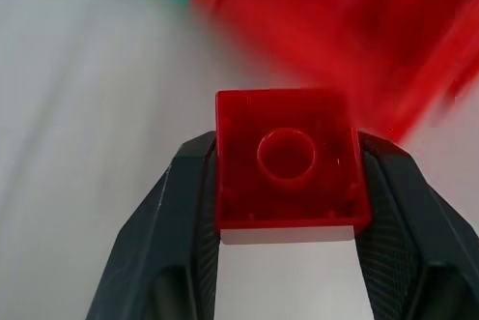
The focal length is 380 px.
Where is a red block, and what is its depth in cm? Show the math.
Position in the image: (290, 155)
Endpoints: (217, 161), (360, 161)
Size in pixels = 360 − 217 = 143 px
Actual size ≈ 2.9 cm
Distance = focal length × actual size ÷ size in pixels = 380 × 2.9 ÷ 143 = 7.7 cm
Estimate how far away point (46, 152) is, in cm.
18.1
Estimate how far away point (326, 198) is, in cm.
7.7
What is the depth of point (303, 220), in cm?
7.3
